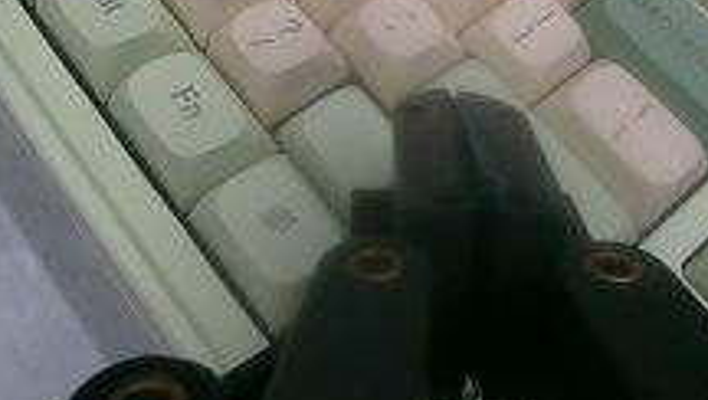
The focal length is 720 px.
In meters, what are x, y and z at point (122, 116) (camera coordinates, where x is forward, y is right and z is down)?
(0.112, -0.036, -0.013)

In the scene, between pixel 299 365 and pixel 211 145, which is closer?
pixel 299 365

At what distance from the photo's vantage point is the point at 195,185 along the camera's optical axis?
10.8 cm

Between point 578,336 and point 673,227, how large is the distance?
0.193ft

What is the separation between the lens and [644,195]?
0.370ft

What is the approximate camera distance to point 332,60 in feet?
0.38

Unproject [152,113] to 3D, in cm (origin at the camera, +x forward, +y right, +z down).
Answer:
(10.8, -3.0, -1.3)

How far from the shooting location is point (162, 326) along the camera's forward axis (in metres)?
0.11

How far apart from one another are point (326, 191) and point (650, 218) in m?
0.05

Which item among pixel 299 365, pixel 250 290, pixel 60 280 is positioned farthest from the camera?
pixel 60 280

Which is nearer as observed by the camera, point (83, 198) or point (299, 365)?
point (299, 365)

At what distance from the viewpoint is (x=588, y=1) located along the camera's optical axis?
128 millimetres

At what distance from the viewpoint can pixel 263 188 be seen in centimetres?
10.5

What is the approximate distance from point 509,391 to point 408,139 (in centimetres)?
3.1

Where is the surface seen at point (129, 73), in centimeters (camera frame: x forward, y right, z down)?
(11.3, -3.5, -2.0)

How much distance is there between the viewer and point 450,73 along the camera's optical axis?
118mm

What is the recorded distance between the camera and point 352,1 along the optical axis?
121 mm

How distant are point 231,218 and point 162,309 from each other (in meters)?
0.02

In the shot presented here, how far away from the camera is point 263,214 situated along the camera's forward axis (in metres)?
0.10

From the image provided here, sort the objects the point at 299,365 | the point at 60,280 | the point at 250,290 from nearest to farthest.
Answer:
the point at 299,365
the point at 250,290
the point at 60,280

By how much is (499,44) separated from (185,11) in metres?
0.05
